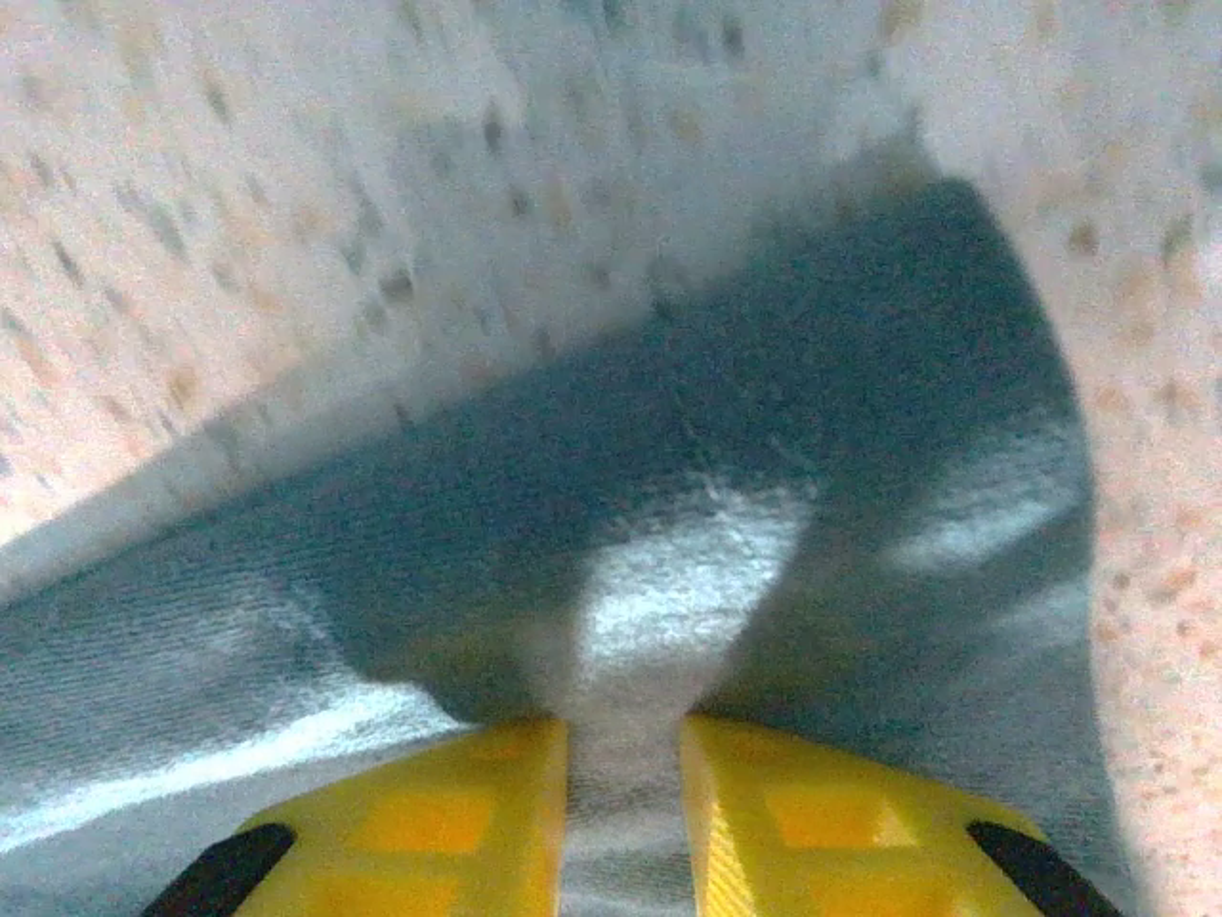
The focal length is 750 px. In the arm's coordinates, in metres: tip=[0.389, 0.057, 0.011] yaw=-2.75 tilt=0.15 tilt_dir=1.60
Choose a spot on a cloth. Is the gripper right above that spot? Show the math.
Cloth: at (791, 507)
Spot straight below the gripper: (625, 740)
Offset right in the image ≈ 0.017 m
Offset up in the image ≈ 0.038 m
Image right, in the arm's axes = (cos(yaw), sin(yaw)) = (cos(-2.75), sin(-2.75)) = (-0.924, -0.382)
Image up, in the arm's axes = (-sin(yaw), cos(yaw)) = (0.382, -0.924)
Move = offset right * image right + offset up * image up = 0.017 * (-0.924, -0.382) + 0.038 * (0.382, -0.924) = (-0.001, -0.042) m
New position = tip + move = (0.389, 0.057) + (-0.001, -0.042) = (0.388, 0.015) m
Distance to move = sqrt((-0.001)^2 + (-0.042)^2) = 0.042 m
Lined up (within 0.02 m)? 0.042 >= 0.02, so no
